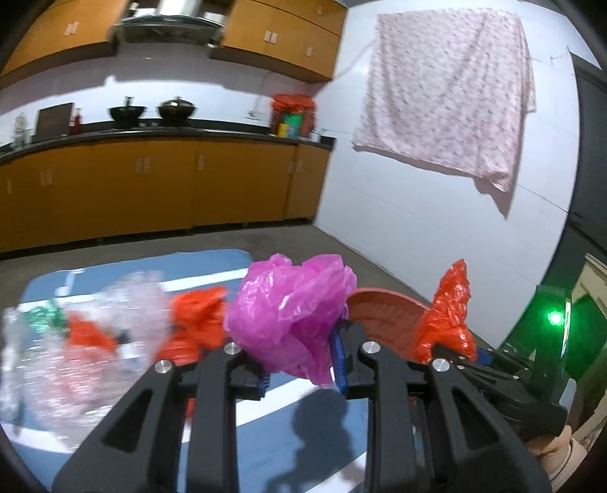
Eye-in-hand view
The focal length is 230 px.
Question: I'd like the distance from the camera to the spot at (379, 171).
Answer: 1.59 meters

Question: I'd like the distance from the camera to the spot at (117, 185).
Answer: 1.10 meters

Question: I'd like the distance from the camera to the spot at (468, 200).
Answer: 1.09 meters

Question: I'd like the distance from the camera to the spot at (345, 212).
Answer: 1.92 meters

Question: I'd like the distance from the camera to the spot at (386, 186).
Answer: 1.56 meters

